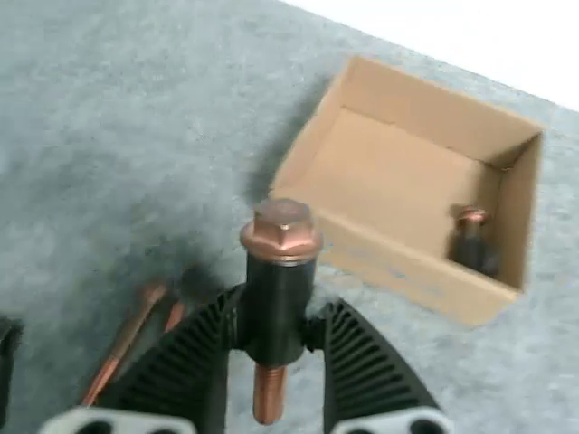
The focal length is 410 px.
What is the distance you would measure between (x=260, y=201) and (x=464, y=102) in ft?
0.568

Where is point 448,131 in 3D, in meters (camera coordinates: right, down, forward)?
(0.122, -0.070, 0.336)

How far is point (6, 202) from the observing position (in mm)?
267

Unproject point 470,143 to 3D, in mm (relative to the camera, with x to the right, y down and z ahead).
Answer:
(140, -61, 337)

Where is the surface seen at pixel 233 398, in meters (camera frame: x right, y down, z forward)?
(-0.036, 0.099, 0.224)

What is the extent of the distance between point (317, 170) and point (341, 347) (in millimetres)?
231

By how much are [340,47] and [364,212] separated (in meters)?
0.200

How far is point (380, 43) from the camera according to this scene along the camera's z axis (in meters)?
0.424

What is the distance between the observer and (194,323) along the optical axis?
0.334ft

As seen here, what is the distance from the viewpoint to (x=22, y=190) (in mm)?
273

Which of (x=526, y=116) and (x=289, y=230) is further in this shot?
(x=526, y=116)

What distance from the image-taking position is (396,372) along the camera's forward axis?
8.9cm

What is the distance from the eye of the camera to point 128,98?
33.3cm

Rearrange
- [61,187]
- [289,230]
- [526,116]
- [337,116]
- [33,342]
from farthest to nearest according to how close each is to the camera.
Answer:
[526,116] → [337,116] → [61,187] → [33,342] → [289,230]

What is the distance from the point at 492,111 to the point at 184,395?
1.003 feet

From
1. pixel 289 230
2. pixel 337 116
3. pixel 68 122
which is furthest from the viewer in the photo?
pixel 337 116

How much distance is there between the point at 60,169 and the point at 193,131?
0.319 ft

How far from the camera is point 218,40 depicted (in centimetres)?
39.0

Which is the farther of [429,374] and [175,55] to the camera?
[175,55]

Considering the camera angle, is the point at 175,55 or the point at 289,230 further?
the point at 175,55

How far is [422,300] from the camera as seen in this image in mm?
263

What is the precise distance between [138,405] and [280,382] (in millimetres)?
55

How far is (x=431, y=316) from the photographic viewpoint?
0.266 metres
